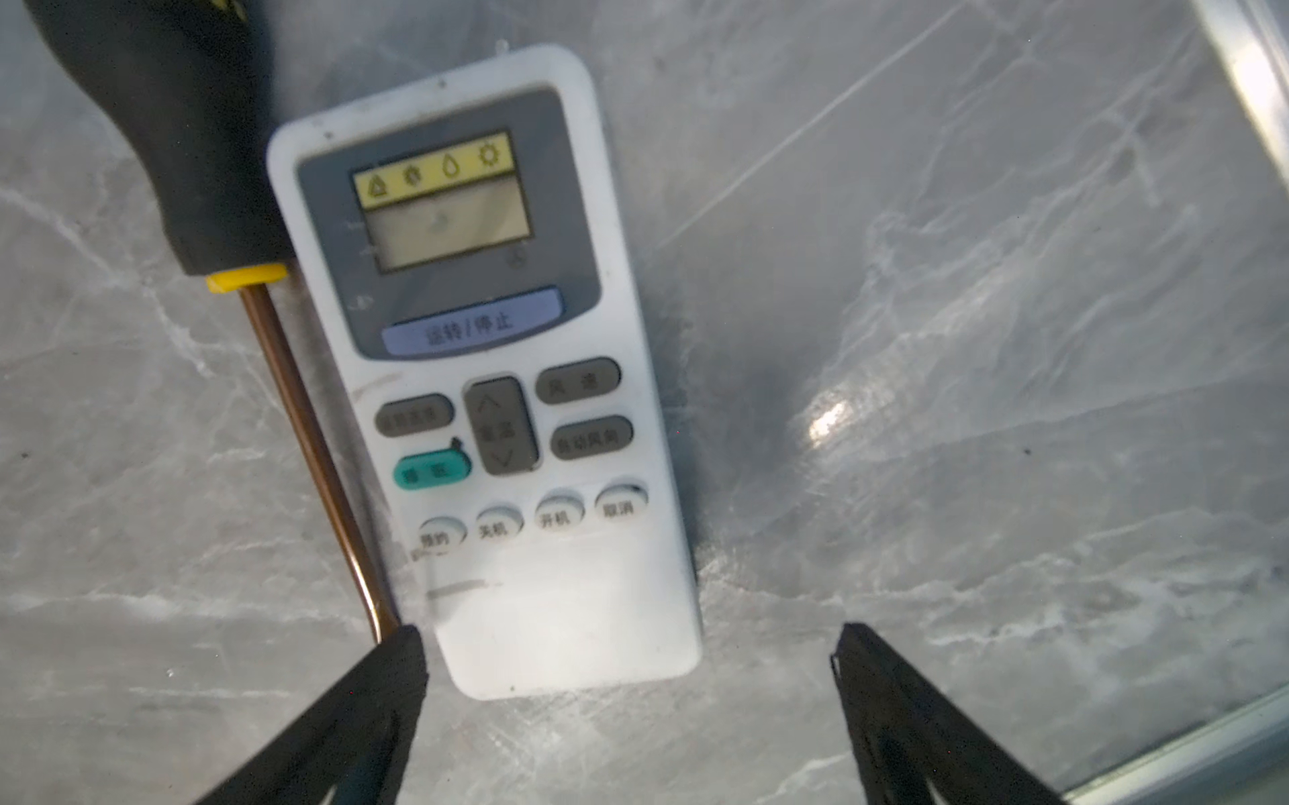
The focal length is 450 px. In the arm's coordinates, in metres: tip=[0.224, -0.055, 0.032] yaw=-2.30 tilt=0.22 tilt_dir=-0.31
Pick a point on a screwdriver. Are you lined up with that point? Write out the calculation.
Screwdriver: pixel (154, 57)
Where the gripper would land: (627, 622)
Gap right in the image ≈ -0.076 m
Gap up in the image ≈ 0.102 m
Image right, in the arm's axes = (cos(yaw), sin(yaw)) = (cos(-2.30), sin(-2.30)) = (-0.666, -0.746)
Image up, in the arm's axes = (-sin(yaw), cos(yaw)) = (0.746, -0.666)
Move = gap right × image right + gap up × image up = -0.076 × (-0.666, -0.746) + 0.102 × (0.746, -0.666) = (0.127, -0.011) m
Goal = tip + move = (0.224, -0.055) + (0.127, -0.011) = (0.351, -0.066) m
Distance to move = √(0.127² + (-0.011)²) = 0.127 m
Lined up (within 0.02 m)? 0.127 ≥ 0.02, so no
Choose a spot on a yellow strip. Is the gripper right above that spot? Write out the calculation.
Yellow strip: pixel (476, 160)
Where the gripper would land: (627, 622)
Gap right in the image ≈ -0.027 m
Gap up in the image ≈ 0.089 m
Image right, in the arm's axes = (cos(yaw), sin(yaw)) = (cos(-2.30), sin(-2.30)) = (-0.666, -0.746)
Image up, in the arm's axes = (-sin(yaw), cos(yaw)) = (0.746, -0.666)
Move = gap right × image right + gap up × image up = -0.027 × (-0.666, -0.746) + 0.089 × (0.746, -0.666) = (0.084, -0.039) m
Goal = tip + move = (0.224, -0.055) + (0.084, -0.039) = (0.308, -0.094) m
Distance to move = √(0.084² + (-0.039)²) = 0.093 m
Lined up (within 0.02 m)? 0.093 ≥ 0.02, so no
